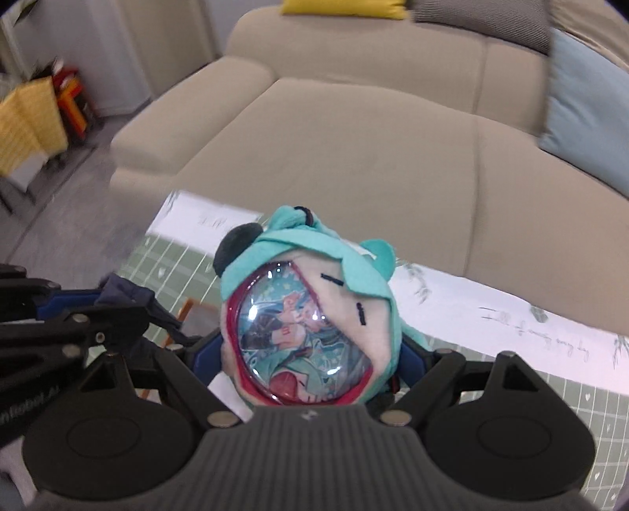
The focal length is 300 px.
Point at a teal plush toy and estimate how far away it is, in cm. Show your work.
Location: (311, 323)
Edges: (221, 312), (394, 298)
Size in the image = √((394 − 221)² + (312 − 298)²) = 174 px
Actual size ≈ 7.3 cm
Depth = focal length × actual size / size in the image = 300 × 7.3 / 174 = 12.6 cm
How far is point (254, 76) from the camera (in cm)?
91.2
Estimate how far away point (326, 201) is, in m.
0.596
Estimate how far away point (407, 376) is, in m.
0.106
